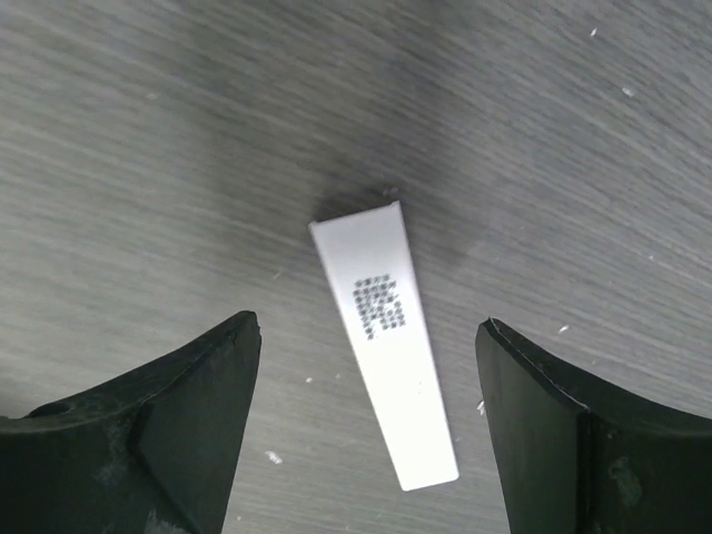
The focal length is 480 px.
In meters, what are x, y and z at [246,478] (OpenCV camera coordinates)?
(-0.051, 0.099, 0.226)

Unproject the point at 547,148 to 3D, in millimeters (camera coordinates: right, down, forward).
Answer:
(60, -37, 147)

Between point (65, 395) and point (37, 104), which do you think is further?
point (65, 395)

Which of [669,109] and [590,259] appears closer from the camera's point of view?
[669,109]

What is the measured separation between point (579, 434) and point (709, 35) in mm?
127

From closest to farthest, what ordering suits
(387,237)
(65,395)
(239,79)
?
(239,79) → (387,237) → (65,395)

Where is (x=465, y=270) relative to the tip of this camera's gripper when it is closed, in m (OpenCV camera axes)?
(0.036, -0.016, 0.021)

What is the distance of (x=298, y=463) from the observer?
223mm

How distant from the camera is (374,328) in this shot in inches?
7.08

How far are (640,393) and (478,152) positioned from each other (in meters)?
0.146

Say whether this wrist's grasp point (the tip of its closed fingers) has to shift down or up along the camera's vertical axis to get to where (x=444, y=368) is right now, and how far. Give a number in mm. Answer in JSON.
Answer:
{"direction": "down", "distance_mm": 24}

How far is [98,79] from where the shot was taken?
5.14 inches

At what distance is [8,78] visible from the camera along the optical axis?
12.9 centimetres

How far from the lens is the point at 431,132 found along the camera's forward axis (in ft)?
0.469

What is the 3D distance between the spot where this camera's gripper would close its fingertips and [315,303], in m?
0.031

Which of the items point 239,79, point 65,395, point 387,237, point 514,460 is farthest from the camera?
point 65,395

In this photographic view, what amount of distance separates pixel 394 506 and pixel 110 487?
0.210m

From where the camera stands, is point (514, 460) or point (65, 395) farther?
point (65, 395)

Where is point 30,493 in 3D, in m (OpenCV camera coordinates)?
(-0.037, 0.026, 0.056)

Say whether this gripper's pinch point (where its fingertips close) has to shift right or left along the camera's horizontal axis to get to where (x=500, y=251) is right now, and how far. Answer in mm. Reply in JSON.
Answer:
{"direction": "right", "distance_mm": 47}

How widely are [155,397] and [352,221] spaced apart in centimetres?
8.6

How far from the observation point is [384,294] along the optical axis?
0.557 feet

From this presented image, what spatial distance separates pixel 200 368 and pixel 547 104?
4.71 inches

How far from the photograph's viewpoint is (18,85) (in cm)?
13.0

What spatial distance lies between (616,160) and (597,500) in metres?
0.118

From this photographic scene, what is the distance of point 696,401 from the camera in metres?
0.215

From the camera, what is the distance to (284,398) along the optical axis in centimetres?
20.0
